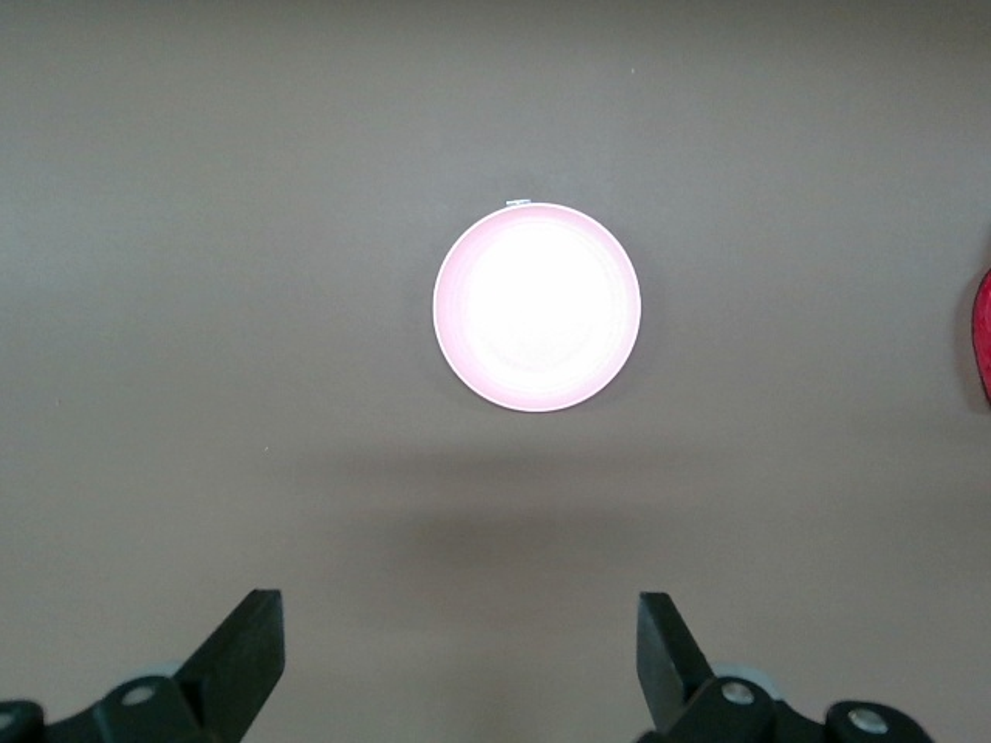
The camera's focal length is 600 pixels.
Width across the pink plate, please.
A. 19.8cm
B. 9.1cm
A
